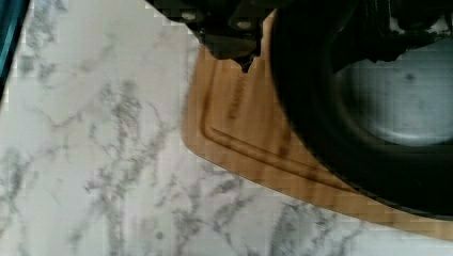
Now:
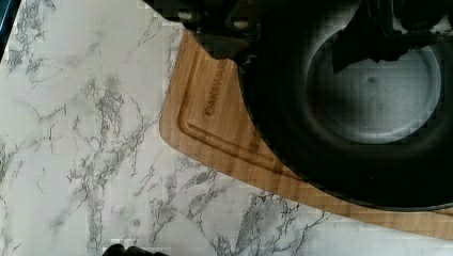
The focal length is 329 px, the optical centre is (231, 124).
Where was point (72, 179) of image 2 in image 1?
[89, 190]
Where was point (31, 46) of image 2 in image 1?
[42, 51]
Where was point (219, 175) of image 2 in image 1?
[246, 183]
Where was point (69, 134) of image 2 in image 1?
[86, 143]
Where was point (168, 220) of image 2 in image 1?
[193, 232]
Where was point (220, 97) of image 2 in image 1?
[245, 99]
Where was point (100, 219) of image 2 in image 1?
[121, 232]
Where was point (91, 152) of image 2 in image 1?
[109, 160]
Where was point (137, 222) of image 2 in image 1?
[159, 235]
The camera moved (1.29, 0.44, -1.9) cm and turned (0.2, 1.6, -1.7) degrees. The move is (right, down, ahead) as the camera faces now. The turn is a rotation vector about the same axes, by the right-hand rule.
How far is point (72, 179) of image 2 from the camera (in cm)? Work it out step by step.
In image 1: (89, 190)
Lens distortion: small
Without the rotation = (89, 190) rotated by (-0.2, -1.6, 1.7) degrees = (76, 188)
Disparity in y = 188 - 179 = 9 px, too small to triangulate
Estimated depth: about 30.9 cm
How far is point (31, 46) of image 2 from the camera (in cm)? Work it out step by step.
In image 1: (42, 51)
Lens distortion: small
Without the rotation = (42, 51) rotated by (-0.2, -1.6, 1.7) degrees = (32, 45)
Disparity in x = 32 - 31 = 1 px, too small to triangulate
Estimated depth: about 34.2 cm
